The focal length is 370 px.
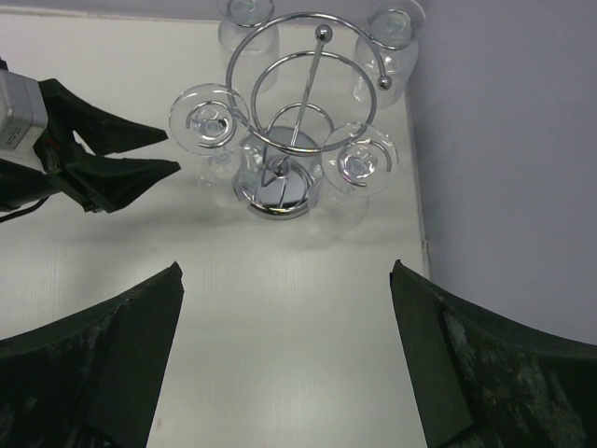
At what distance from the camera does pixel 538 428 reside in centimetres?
6.1

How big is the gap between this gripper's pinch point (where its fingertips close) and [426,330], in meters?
0.061

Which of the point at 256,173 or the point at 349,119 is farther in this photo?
the point at 349,119

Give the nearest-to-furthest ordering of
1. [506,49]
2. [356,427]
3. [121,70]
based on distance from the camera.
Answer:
[506,49] → [356,427] → [121,70]

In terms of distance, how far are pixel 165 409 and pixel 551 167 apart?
0.540 metres

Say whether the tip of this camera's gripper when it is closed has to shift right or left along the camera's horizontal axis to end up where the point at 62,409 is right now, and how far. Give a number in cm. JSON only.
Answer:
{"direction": "left", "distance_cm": 4.3}

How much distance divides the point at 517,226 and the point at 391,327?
0.763ft

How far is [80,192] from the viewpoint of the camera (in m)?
0.336

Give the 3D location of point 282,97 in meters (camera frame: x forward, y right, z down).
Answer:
(0.601, -0.031, -0.211)

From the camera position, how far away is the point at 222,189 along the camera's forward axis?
21.98 inches

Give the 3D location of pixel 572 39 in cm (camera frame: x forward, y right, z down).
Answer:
(32.5, 24.4, -16.7)

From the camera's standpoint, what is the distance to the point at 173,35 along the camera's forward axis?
1.974 ft

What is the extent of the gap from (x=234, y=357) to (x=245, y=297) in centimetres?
8.5

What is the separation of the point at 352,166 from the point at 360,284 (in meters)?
0.265

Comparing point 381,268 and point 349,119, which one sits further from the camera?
point 349,119

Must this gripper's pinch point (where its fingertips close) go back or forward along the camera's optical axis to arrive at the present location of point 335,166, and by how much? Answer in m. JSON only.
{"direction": "forward", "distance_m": 0.184}

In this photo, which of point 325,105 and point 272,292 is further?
point 325,105

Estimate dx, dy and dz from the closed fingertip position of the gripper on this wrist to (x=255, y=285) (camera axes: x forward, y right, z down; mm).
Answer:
(386, -61, 67)

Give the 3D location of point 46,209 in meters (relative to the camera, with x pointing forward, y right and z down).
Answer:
(0.522, -0.368, -0.024)

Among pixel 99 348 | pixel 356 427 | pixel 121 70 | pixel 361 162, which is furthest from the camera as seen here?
pixel 121 70

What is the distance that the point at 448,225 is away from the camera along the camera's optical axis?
0.551 m

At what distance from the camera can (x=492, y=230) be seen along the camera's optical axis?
446 millimetres

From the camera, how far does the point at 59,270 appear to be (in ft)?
1.665

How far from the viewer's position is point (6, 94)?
240 mm

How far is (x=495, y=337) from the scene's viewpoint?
0.076 metres

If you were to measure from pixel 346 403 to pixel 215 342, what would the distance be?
0.204 metres

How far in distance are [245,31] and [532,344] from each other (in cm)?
39.4
